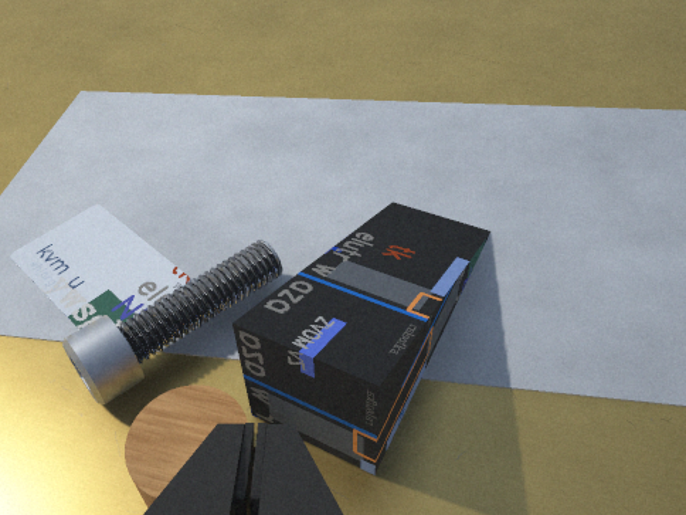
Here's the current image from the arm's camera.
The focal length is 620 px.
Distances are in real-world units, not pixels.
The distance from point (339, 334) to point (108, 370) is 4 inches.
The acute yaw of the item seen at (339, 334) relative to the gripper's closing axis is 61°.
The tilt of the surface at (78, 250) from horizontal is 0°.
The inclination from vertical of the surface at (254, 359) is 0°.
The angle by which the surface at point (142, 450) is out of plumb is 90°.
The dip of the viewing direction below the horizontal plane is 46°.
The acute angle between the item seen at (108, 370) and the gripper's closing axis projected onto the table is 39°.
